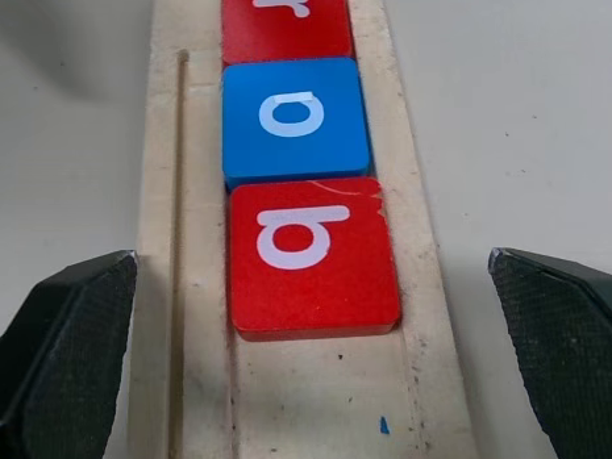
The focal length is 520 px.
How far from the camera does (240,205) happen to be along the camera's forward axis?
104mm

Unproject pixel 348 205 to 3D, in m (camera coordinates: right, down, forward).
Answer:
(0.008, -0.005, 0.104)

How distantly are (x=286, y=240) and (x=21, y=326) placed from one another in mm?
50

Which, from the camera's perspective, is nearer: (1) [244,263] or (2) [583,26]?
(1) [244,263]

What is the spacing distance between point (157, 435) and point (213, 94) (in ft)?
0.247

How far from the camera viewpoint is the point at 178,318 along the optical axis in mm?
100

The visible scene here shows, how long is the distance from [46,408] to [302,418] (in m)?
0.047

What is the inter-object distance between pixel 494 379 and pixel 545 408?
0.012m

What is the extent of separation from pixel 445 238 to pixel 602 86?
0.059m

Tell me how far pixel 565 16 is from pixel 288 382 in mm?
119

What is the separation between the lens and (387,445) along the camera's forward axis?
9.1 centimetres

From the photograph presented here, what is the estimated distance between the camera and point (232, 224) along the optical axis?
0.338 ft

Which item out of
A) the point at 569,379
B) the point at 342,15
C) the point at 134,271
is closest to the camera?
the point at 569,379

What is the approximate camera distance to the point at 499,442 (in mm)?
94

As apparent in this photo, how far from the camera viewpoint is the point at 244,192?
106mm

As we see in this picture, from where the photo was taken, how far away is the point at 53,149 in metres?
0.122

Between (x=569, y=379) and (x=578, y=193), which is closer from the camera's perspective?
(x=569, y=379)

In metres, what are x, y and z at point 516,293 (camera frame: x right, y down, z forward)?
(0.037, 0.011, 0.094)

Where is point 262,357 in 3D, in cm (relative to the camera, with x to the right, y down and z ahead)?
(-0.8, 2.4, 9.7)

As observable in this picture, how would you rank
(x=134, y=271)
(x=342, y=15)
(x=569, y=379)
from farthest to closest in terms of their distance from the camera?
(x=342, y=15), (x=134, y=271), (x=569, y=379)

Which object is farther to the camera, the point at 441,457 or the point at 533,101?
the point at 533,101

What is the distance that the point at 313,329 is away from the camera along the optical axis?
3.72 inches

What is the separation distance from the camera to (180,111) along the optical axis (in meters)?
0.122
